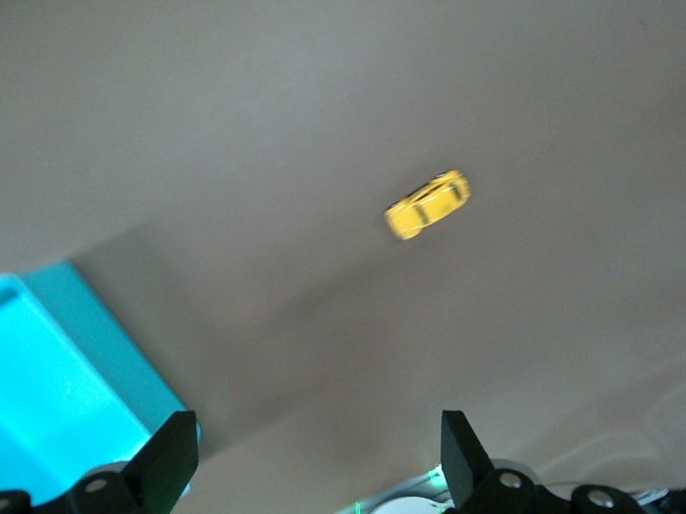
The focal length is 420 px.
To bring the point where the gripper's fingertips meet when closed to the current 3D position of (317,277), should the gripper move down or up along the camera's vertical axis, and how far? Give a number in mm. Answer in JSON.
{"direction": "up", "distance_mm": 41}

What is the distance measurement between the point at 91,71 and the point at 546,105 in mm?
536

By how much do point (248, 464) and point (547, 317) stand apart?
0.497 m

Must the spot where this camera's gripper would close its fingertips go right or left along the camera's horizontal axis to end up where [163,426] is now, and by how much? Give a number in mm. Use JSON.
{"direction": "left", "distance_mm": 50}

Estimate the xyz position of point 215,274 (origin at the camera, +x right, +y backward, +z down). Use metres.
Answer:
(-0.169, -0.539, 0.017)

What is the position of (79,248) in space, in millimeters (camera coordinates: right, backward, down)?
(-333, -514, -16)

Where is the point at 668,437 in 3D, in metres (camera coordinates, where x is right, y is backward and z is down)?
(0.535, -0.686, 0.293)

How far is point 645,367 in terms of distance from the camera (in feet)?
2.104

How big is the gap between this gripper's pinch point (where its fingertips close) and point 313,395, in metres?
0.461

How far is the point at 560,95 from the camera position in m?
0.511

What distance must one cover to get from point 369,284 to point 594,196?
1.063ft

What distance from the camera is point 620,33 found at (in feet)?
1.627

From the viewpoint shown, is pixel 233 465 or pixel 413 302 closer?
pixel 413 302

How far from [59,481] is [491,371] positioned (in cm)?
65.6

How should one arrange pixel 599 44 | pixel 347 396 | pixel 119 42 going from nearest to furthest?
pixel 119 42 < pixel 599 44 < pixel 347 396

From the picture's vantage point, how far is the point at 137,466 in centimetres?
11.5

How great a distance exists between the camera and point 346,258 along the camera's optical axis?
54.8cm

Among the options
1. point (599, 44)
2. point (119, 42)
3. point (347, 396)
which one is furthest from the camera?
point (347, 396)

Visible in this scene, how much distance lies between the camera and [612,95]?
0.516 meters

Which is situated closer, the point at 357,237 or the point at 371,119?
the point at 371,119

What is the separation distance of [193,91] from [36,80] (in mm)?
169

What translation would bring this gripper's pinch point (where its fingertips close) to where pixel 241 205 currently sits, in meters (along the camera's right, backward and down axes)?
(-0.120, -0.352, -0.133)

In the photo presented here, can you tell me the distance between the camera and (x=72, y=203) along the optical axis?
0.498 metres

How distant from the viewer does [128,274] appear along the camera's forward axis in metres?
0.529

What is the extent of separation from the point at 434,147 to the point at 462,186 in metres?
0.060

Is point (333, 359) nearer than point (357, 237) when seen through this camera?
No

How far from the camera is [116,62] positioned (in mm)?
459
